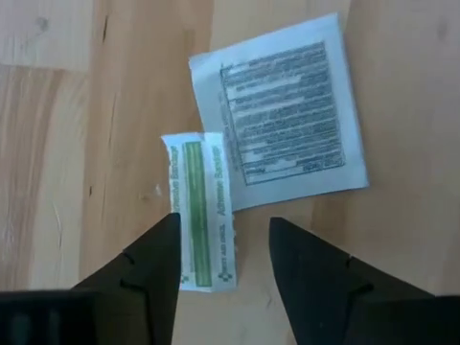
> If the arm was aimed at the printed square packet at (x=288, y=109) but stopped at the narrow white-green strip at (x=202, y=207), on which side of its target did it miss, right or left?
Left
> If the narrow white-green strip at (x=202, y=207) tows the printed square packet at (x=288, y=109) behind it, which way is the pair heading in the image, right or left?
Left
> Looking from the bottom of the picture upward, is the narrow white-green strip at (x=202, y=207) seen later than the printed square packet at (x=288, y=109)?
No
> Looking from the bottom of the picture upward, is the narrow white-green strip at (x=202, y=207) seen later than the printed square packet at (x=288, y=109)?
No
